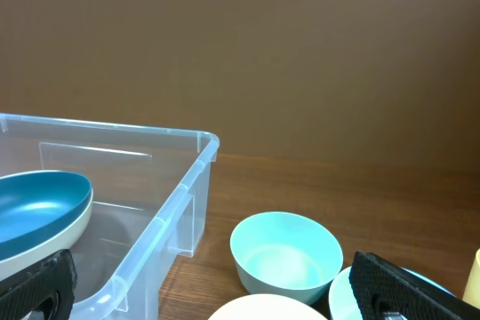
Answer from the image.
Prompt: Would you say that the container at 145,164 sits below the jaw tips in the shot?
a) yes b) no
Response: b

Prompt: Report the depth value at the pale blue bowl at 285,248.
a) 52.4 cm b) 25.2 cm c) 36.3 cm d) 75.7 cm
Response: c

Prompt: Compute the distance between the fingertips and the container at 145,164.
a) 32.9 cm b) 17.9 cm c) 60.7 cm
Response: a

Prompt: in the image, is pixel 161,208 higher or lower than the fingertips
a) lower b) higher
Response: b

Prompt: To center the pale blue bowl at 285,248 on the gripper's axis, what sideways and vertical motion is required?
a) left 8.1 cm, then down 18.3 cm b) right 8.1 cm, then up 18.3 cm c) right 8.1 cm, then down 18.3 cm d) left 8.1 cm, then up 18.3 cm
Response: c

